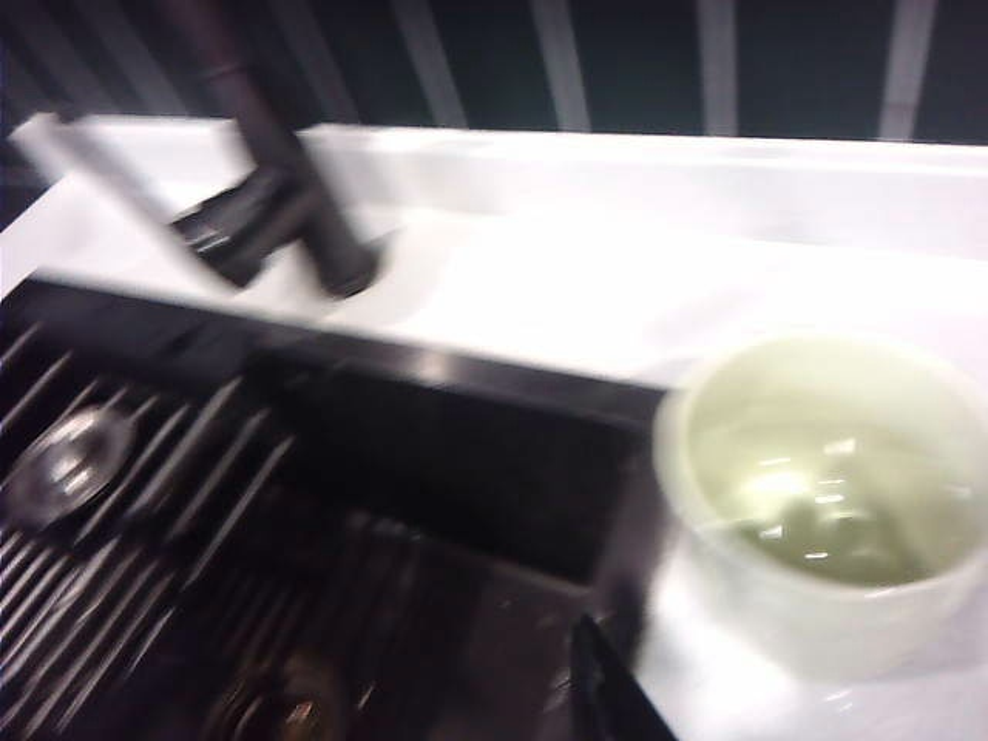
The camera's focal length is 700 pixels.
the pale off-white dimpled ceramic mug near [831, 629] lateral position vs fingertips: Right 4 in.
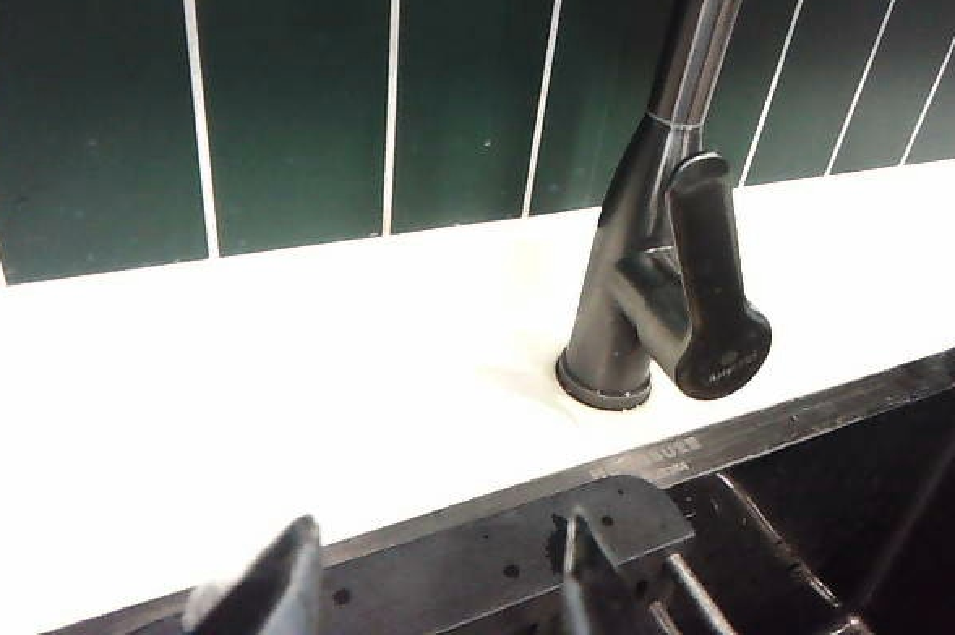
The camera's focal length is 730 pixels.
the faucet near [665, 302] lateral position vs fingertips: Right 3 in.
